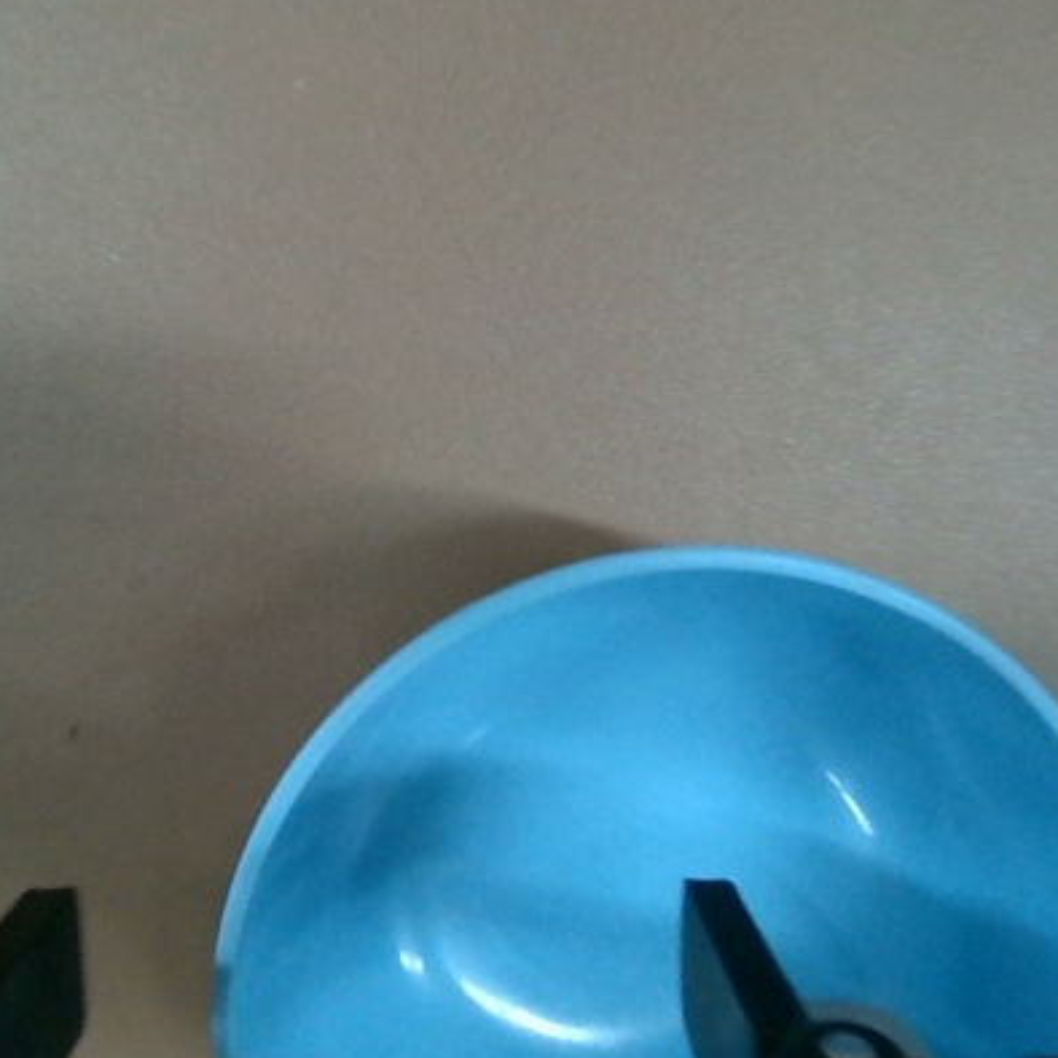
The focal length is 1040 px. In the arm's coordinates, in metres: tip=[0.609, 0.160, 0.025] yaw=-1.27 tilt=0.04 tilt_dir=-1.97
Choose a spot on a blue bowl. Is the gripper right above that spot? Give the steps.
Blue bowl: pixel (452, 943)
Where the gripper would land: (390, 849)
Gap right in the image: about 0.011 m
Gap up in the image: about -0.019 m
Image right, in the arm's axes = (cos(yaw), sin(yaw)) = (cos(-1.27), sin(-1.27)) = (0.296, -0.955)
Image up, in the arm's axes = (-sin(yaw), cos(yaw)) = (0.955, 0.296)
Move = gap right * image right + gap up * image up = 0.011 * (0.296, -0.955) + (-0.019) * (0.955, 0.296) = (-0.015, -0.016) m
New position = tip + move = (0.609, 0.160) + (-0.015, -0.016) = (0.594, 0.144) m
Distance to move = sqrt((-0.015)^2 + (-0.016)^2) = 0.022 m
Lined up (within 0.02 m)? 0.022 >= 0.02, so no
